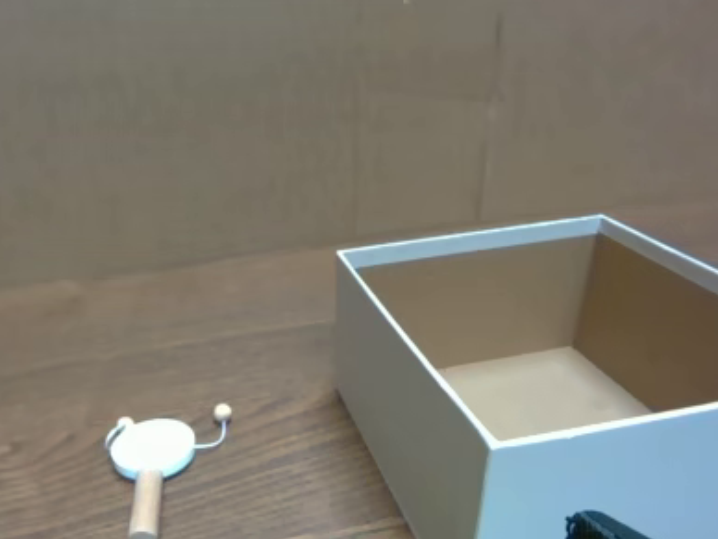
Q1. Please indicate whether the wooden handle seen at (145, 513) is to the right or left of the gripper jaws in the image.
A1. Left

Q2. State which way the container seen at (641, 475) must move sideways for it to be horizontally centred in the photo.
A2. Left

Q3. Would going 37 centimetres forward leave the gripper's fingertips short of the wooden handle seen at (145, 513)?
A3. Nope

